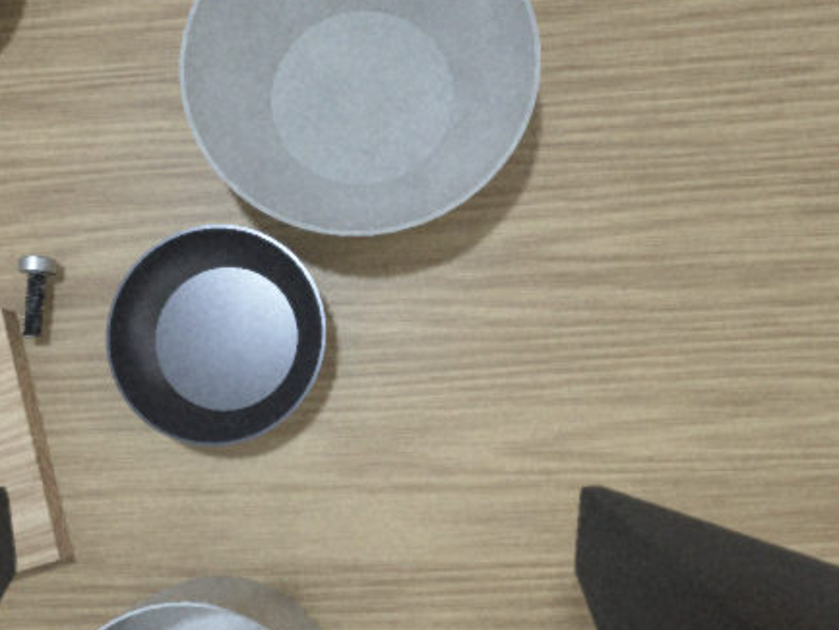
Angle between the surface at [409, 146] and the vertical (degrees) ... 90
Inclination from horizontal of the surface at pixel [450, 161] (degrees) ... 47
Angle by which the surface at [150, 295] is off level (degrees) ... 47
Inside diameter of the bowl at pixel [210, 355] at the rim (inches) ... 3.4
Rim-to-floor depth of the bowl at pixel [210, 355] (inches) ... 0.8
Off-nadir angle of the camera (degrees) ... 8
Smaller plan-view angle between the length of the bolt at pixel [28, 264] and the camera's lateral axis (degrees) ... 89
